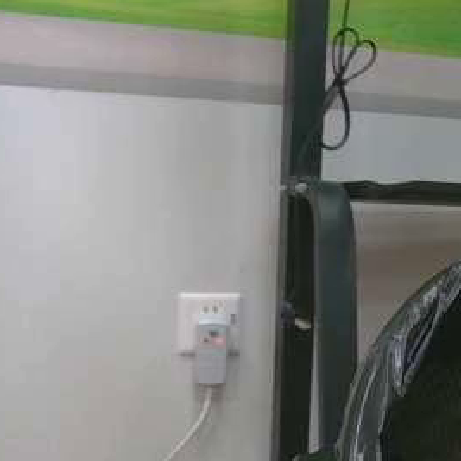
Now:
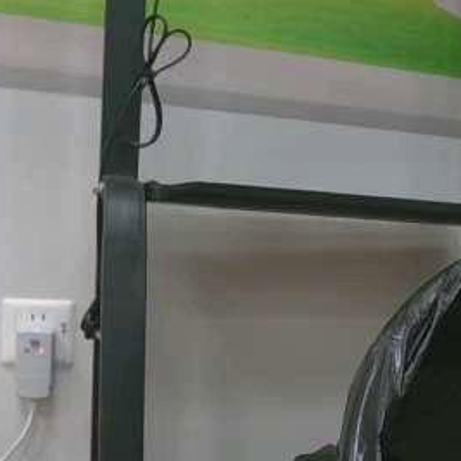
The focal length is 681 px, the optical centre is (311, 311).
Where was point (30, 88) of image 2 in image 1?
[202, 97]
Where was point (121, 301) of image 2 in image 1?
[333, 292]
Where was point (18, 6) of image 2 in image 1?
[192, 21]
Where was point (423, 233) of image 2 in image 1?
out of view
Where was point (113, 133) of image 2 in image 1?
[300, 137]
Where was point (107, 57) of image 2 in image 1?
[294, 67]
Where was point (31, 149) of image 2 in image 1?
[204, 154]
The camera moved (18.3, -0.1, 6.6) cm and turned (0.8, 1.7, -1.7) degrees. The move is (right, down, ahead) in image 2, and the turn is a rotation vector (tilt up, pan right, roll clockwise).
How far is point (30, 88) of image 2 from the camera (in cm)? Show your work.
In image 1: (202, 97)
Lens distortion: small
Corrected for the turn = (202, 97) rotated by (-0.8, -1.7, 1.7) degrees = (188, 103)
Disparity in x = 188 - 30 = 158 px
Pixels from centre = 188 - 311 = -123 px
Depth = (focal length * move right - pixels from centre * move ahead) / disparity = (681 * 18.3 - (-123) * 6.6) / 158 = (12462.3 - (-811.8)) / 158 = 13274.1 / 158 = 84.0 cm
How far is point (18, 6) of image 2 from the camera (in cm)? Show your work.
In image 1: (192, 21)
Lens distortion: small
Corrected for the turn = (192, 21) rotated by (-0.8, -1.7, 1.7) degrees = (180, 27)
Disparity in x = 180 - 18 = 162 px
Pixels from centre = 180 - 311 = -131 px
Depth = (focal length * move right - pixels from centre * move ahead) / disparity = (681 * 18.3 - (-131) * 6.6) / 162 = (12462.3 - (-864.6)) / 162 = 13326.9 / 162 = 82.3 cm
